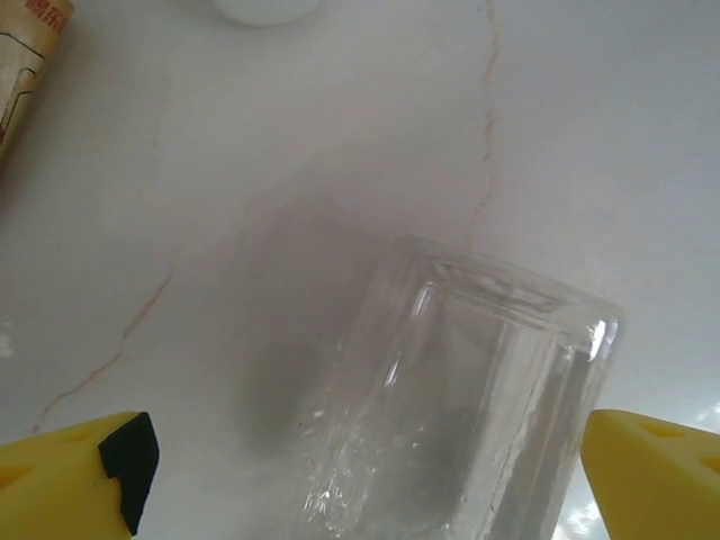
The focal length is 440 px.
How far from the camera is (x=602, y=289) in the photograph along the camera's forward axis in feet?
0.48

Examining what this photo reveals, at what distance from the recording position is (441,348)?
0.15 meters

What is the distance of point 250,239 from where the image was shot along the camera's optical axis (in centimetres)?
15.1

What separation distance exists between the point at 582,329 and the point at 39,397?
0.608 feet

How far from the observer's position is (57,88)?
0.510ft

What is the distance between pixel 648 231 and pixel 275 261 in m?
0.13

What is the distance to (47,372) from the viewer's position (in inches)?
5.93

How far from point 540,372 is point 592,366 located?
0.68 inches

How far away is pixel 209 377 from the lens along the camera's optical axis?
149 mm

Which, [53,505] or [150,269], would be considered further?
[150,269]

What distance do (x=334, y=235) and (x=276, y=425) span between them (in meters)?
0.07

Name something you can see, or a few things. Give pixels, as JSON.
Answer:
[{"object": "clear bottle", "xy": [473, 383]}]

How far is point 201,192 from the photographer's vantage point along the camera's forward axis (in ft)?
0.50

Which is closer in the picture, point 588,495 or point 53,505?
point 53,505

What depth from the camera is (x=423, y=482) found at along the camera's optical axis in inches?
5.71

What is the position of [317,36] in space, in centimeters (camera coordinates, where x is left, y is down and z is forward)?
(1.5, -8.2, 15.4)

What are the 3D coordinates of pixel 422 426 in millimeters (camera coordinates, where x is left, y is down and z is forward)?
(-20, 52, 146)
